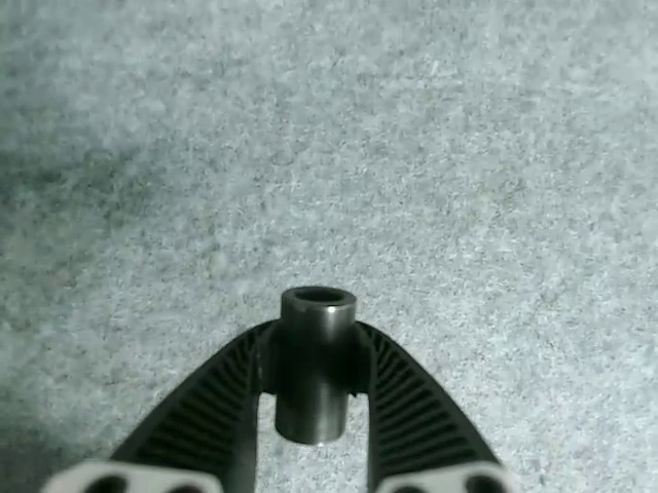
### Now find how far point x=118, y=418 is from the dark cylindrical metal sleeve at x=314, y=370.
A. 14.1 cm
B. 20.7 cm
A. 14.1 cm

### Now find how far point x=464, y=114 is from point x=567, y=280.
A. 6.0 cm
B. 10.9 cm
B. 10.9 cm

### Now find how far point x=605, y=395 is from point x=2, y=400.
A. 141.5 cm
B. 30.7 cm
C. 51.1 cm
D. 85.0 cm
B. 30.7 cm

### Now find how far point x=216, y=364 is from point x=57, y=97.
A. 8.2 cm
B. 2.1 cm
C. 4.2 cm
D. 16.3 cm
D. 16.3 cm

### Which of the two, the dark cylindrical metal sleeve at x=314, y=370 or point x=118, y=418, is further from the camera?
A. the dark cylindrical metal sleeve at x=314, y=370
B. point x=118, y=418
B. point x=118, y=418

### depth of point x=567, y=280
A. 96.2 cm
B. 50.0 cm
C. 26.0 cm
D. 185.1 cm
C. 26.0 cm

